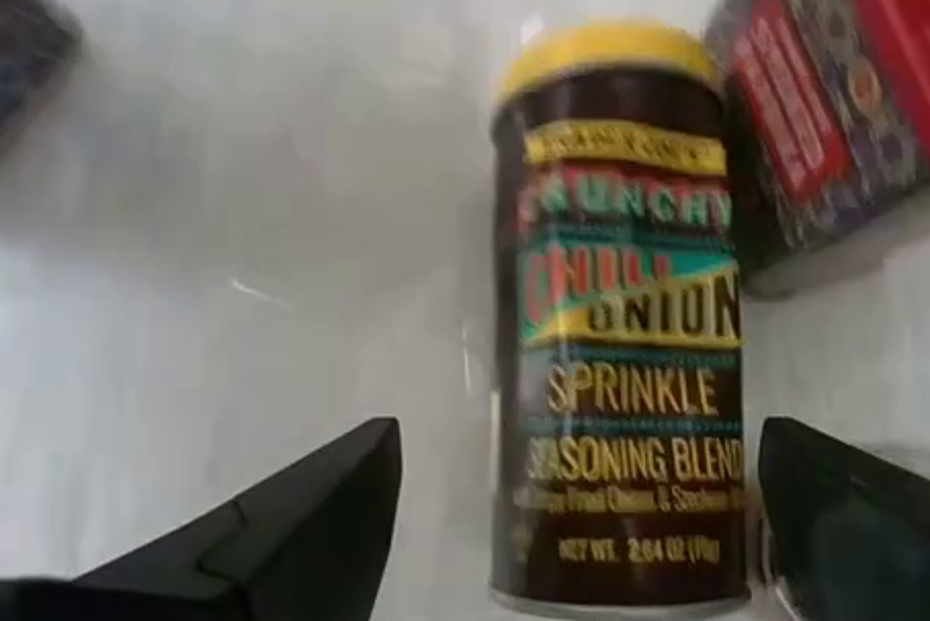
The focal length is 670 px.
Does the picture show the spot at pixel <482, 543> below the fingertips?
yes
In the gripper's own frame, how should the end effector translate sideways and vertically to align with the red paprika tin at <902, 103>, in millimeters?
45mm right / 54mm up
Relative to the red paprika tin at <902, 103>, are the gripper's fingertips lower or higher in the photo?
lower
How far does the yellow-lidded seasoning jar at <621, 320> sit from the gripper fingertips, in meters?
0.022m
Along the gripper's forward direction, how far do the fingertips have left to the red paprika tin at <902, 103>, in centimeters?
0.6cm
